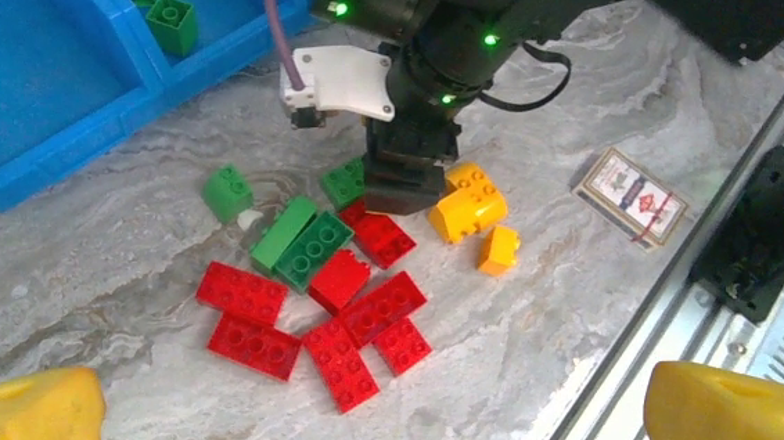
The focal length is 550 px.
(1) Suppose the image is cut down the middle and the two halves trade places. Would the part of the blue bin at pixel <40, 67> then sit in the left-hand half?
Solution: No.
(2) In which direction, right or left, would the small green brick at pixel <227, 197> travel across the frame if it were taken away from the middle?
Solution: Left.
